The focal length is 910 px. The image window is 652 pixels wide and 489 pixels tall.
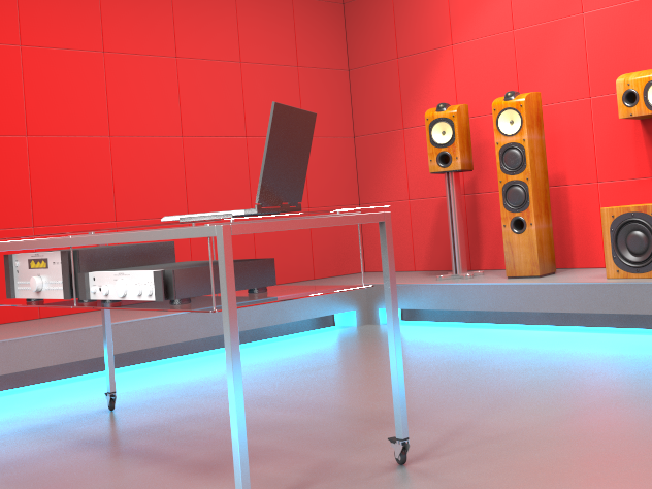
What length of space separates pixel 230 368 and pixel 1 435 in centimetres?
160

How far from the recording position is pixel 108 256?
278 centimetres

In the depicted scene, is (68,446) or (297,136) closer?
(297,136)

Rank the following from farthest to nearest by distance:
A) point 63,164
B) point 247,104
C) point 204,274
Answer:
1. point 247,104
2. point 63,164
3. point 204,274

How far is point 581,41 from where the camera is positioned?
207 inches

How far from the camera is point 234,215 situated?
7.68 feet

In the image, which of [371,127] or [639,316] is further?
[371,127]

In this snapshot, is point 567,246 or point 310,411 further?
point 567,246

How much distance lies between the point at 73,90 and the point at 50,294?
8.92 feet

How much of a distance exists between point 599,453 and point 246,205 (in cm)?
394

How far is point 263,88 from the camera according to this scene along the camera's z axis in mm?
6176

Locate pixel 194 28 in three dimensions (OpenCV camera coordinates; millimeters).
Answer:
(-840, -1381, 5815)

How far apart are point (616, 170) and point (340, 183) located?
2.14m

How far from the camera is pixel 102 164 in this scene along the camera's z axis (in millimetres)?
5365

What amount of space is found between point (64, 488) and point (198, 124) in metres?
3.56

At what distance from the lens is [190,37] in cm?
579

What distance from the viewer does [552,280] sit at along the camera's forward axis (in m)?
4.80

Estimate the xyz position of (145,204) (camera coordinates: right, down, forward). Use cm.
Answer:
(-108, -24, 555)

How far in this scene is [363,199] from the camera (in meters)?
6.71

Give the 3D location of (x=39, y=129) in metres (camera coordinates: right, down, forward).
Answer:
(-1.58, -0.64, 5.11)

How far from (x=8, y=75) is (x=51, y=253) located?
257 centimetres

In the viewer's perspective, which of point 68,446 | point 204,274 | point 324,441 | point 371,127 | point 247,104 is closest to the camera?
point 204,274

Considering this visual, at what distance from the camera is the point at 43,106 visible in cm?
513
